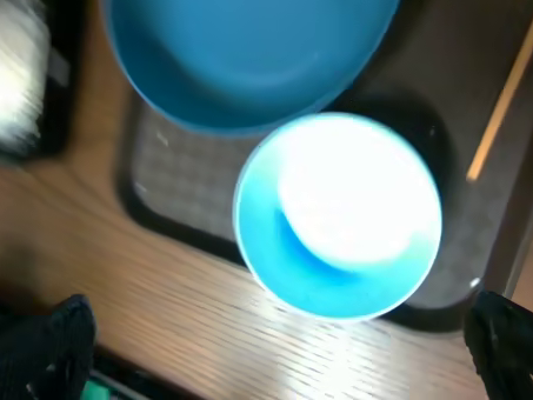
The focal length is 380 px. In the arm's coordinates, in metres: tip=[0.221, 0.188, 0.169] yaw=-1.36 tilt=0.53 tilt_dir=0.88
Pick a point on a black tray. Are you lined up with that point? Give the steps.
Black tray: pixel (427, 87)
Going straight down, the gripper lands at: (361, 234)
Error right in the picture ≈ 0.040 m
Error up in the picture ≈ 0.096 m
Picture right, in the arm's axes = (cos(yaw), sin(yaw)) = (cos(-1.36), sin(-1.36)) = (0.209, -0.978)
Picture up, in the arm's axes = (-sin(yaw), cos(yaw)) = (0.978, 0.209)
Move = error right × picture right + error up × picture up = 0.040 × (0.209, -0.978) + 0.096 × (0.978, 0.209) = (0.102, -0.019) m
New position = tip + move = (0.221, 0.188) + (0.102, -0.019) = (0.323, 0.169) m
Length of the move = √(0.102² + (-0.019)²) = 0.104 m
Lined up (within 0.02 m)? 0.104 ≥ 0.02, so no
